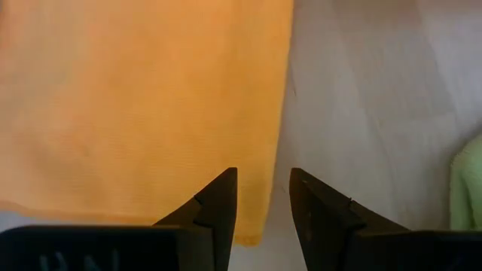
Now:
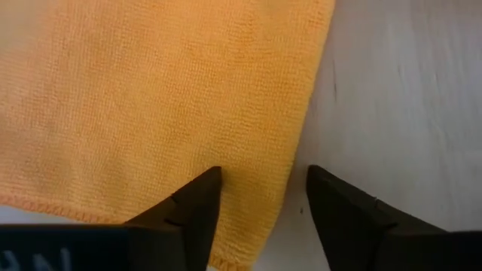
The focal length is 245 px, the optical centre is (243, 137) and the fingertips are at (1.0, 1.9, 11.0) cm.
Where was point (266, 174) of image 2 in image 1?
[258, 172]
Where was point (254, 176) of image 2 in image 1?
[249, 174]
